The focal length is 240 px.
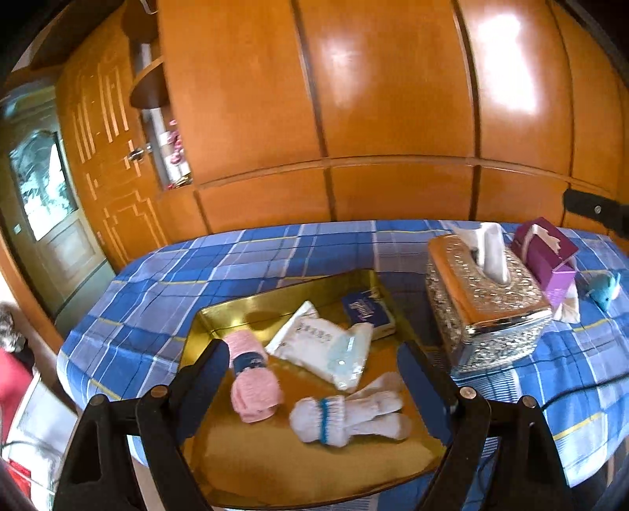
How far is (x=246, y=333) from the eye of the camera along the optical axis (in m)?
0.298

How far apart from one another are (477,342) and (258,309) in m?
0.295

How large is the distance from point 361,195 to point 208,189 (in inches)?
16.84

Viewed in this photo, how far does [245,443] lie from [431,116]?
2.213 feet

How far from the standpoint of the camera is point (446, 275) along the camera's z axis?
24.4 centimetres

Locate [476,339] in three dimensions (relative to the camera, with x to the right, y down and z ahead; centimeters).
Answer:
(15.2, 6.0, 18.2)

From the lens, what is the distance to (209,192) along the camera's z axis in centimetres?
62.6

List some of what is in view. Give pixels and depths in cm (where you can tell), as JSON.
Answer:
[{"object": "blue band", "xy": [324, 421]}, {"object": "teal toy", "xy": [606, 291]}, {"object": "purple tissue box", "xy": [547, 256]}, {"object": "dark blue pack", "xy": [368, 313], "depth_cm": 30.4}, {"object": "wooden wardrobe", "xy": [354, 118], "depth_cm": 45.6}, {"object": "gold tray", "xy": [220, 311], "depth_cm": 34.8}]

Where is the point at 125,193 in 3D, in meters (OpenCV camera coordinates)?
(-1.124, -0.483, 1.066)

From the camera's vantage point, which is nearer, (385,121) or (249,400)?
(249,400)

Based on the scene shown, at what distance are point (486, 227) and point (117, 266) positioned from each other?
2150 millimetres

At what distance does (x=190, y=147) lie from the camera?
0.547 m

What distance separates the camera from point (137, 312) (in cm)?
44.2

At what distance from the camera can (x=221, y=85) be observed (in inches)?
17.01

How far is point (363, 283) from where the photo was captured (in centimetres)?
35.3

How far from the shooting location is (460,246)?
0.859 ft

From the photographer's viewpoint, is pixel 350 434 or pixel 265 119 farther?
pixel 265 119
